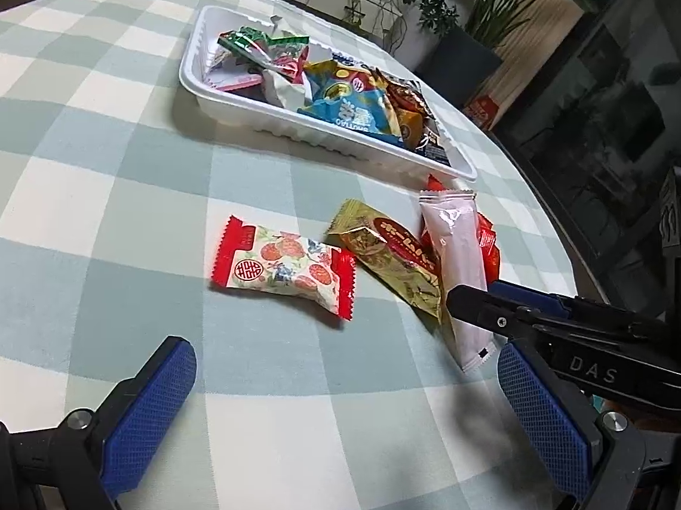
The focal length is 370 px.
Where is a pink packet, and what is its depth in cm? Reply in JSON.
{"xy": [456, 260], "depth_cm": 21.0}
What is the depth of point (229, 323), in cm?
15.1
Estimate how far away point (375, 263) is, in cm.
21.1
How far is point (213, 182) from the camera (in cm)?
20.1
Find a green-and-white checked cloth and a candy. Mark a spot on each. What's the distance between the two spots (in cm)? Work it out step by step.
Green-and-white checked cloth: pixel (59, 189), depth ≈ 14.1 cm
Candy: pixel (283, 269), depth ≈ 16.6 cm
Gap across the image ≈ 12.0 cm
Depth gap = 16.6 − 14.1 = 2.5 cm
Total distance = √(gap across the image² + depth gap²) = √(12.0² + 2.5²) = 12.3 cm
